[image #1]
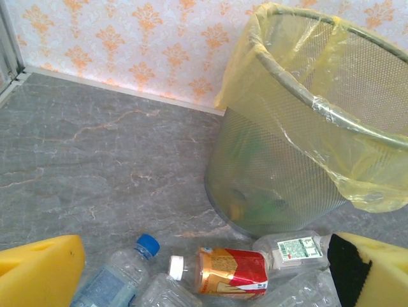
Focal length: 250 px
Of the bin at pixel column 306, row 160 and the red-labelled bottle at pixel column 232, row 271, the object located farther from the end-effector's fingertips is the red-labelled bottle.
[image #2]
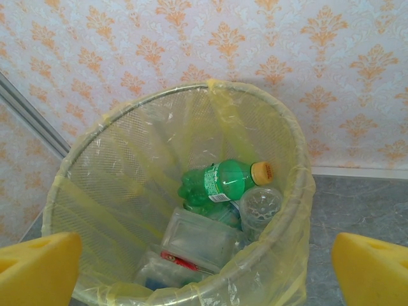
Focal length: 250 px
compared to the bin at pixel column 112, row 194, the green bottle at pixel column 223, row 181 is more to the right in this shot.
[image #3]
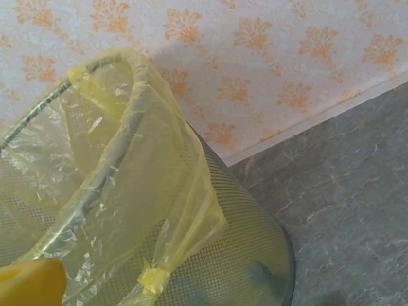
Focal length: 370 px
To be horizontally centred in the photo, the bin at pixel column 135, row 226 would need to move right.
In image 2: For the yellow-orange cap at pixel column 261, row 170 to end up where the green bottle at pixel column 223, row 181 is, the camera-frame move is 5 cm to the left, 2 cm down and 2 cm forward.
